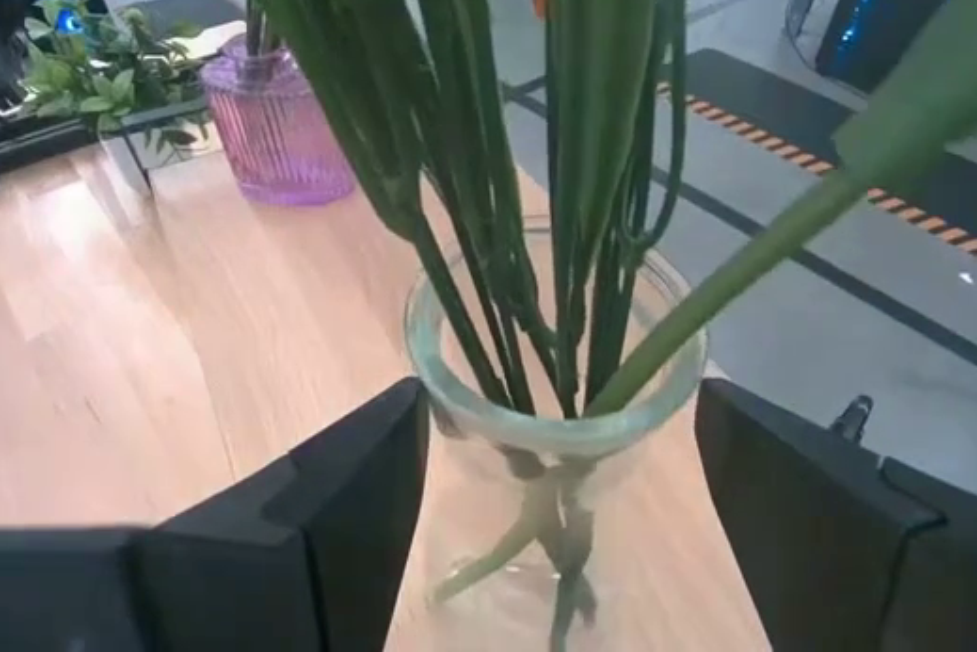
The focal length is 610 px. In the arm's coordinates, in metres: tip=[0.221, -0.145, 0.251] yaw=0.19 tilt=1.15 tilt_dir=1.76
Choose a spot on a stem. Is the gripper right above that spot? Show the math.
Stem: pixel (834, 193)
Going straight down, the gripper lands at: (538, 629)
Gap right in the image ~ 0.028 m
Gap up in the image ~ -0.005 m, ignoring height (the point only appears above the landing spot because of the viewpoint)
Image right, in the arm's axes = (cos(yaw), sin(yaw)) = (cos(0.19), sin(0.19)) = (0.982, 0.189)
Image up, in the arm's axes = (-sin(yaw), cos(yaw)) = (-0.189, 0.982)
Move = gap right * image right + gap up * image up = 0.028 * (0.982, 0.189) + (-0.005) * (-0.189, 0.982) = (0.028, 0.000) m
New position = tip + move = (0.221, -0.145) + (0.028, 0.000) = (0.249, -0.145) m
Length of the move = sqrt(0.028**2 + 0.000**2) = 0.028 m
Lined up (within 0.02 m)? 0.028 >= 0.02, so no
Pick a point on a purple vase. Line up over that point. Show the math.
Purple vase: pixel (290, 168)
Going straight down, the gripper lands at: (538, 629)
Gap right in the image ~ -0.126 m
Gap up in the image ~ 0.221 m
Image right, in the arm's axes = (cos(yaw), sin(yaw)) = (cos(0.19), sin(0.19)) = (0.982, 0.189)
Image up, in the arm's axes = (-sin(yaw), cos(yaw)) = (-0.189, 0.982)
Move = gap right * image right + gap up * image up = -0.126 * (0.982, 0.189) + 0.221 * (-0.189, 0.982) = (-0.166, 0.193) m
New position = tip + move = (0.221, -0.145) + (-0.166, 0.193) = (0.055, 0.048) m
Length of the move = sqrt((-0.166)**2 + 0.193**2) = 0.255 m
Lined up before the move (within 0.02 m)? 0.255 >= 0.02, so no
